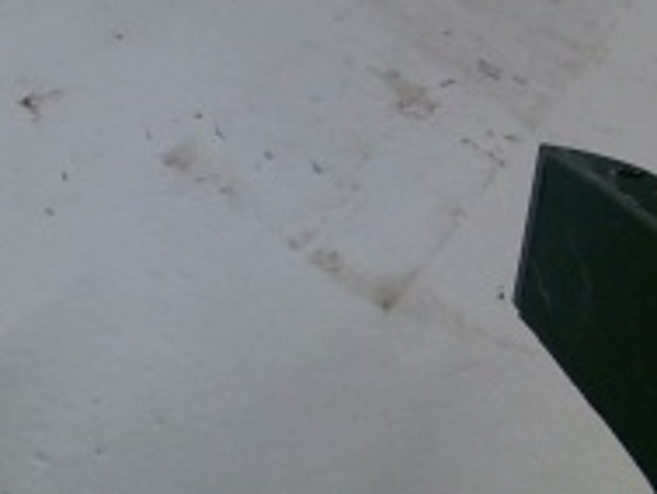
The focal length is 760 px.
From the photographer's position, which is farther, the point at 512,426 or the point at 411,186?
the point at 411,186

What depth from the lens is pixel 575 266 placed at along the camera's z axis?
104 millimetres

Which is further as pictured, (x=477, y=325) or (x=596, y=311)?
(x=477, y=325)

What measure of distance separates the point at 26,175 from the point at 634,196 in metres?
0.157

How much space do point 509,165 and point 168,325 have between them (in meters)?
0.110

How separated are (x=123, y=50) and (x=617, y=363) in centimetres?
18.7

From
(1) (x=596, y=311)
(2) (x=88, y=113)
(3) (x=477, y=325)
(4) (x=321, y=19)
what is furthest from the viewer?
(4) (x=321, y=19)

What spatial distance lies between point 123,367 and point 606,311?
0.109 meters

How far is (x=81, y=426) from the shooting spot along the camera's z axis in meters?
0.160

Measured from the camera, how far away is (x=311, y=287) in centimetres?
19.2

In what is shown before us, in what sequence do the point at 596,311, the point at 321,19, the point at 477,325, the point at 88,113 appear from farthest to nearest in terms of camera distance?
the point at 321,19
the point at 88,113
the point at 477,325
the point at 596,311

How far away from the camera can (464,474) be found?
0.170 meters

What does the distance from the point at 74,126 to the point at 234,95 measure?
0.164 ft

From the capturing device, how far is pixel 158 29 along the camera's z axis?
24.4 cm

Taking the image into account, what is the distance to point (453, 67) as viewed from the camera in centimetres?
25.2

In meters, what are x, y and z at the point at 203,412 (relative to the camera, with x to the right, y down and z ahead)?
(-0.028, 0.036, 0.167)

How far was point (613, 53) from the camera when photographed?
26.6cm

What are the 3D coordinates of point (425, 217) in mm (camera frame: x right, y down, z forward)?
(25, -8, 211)

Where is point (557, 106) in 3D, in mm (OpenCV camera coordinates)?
(69, -44, 246)

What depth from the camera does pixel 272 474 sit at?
0.162 meters

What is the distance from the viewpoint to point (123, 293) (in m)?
0.181

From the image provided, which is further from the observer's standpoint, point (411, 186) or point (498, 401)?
point (411, 186)
